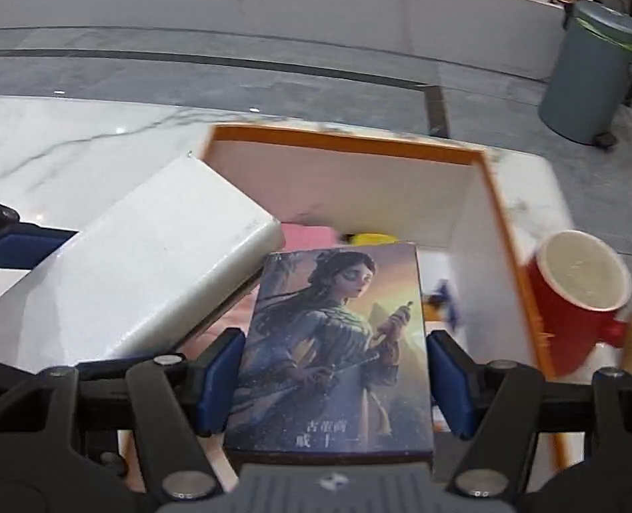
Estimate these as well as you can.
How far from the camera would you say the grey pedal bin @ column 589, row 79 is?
Roughly 1211 mm from the viewpoint.
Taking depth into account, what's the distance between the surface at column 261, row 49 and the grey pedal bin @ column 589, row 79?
approx 1059 mm
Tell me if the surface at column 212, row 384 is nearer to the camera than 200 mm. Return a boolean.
True
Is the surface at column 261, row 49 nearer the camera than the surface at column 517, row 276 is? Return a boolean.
False
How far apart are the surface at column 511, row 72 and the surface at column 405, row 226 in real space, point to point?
I get 1482 mm.
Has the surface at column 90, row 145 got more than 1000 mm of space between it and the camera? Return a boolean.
False
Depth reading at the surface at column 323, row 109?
I'd estimate 1343 mm.
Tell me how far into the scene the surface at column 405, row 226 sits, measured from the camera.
Roughly 428 mm from the viewpoint.
